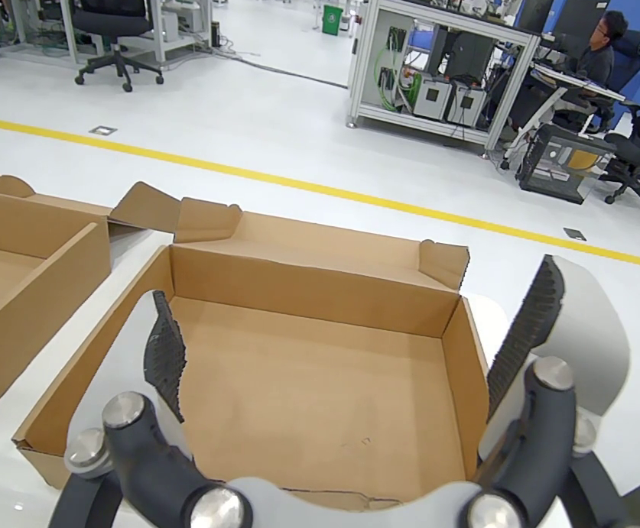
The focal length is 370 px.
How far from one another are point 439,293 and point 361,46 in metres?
2.63

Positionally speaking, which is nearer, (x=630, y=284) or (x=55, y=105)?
(x=630, y=284)

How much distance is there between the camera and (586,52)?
2.39 m

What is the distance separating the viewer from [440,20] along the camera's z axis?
236.3cm

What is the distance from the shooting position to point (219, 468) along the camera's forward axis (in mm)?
286

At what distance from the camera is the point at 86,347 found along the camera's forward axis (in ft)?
0.93

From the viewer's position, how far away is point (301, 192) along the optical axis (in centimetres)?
201.8

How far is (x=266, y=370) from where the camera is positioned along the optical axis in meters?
0.36

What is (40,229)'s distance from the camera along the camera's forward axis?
0.43m

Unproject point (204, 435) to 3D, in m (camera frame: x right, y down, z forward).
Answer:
(-0.097, 0.142, 0.305)

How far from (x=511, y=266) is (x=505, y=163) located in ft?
4.08

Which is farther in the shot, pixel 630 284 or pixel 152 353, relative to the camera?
pixel 630 284

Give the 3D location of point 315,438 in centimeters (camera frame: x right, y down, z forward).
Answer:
(-0.7, 15.0, 31.1)

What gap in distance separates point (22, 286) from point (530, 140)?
298.0 cm

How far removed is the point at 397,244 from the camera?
62.1 centimetres

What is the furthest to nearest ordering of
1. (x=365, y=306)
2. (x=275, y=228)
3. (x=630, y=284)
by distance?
(x=630, y=284) > (x=275, y=228) > (x=365, y=306)

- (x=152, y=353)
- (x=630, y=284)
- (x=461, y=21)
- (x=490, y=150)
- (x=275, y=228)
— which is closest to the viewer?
(x=152, y=353)

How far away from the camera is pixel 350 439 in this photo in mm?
313

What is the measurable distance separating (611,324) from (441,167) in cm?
262.1

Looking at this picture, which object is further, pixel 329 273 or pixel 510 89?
pixel 510 89

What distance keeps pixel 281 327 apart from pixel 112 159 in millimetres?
2056

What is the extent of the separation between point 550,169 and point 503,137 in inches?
21.97

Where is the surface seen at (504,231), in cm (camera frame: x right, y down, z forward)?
(103.8, -18.5, 201.0)
